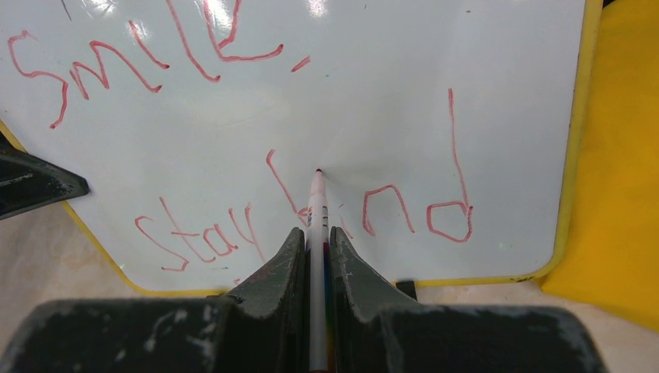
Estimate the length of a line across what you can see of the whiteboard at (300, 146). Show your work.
Physical size ≈ 34.4 cm
Edges: (24, 146), (566, 146)
Size in pixels = 566 - 24 = 542 px
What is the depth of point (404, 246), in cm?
22.8
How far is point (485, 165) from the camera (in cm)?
18.5
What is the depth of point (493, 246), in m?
0.215
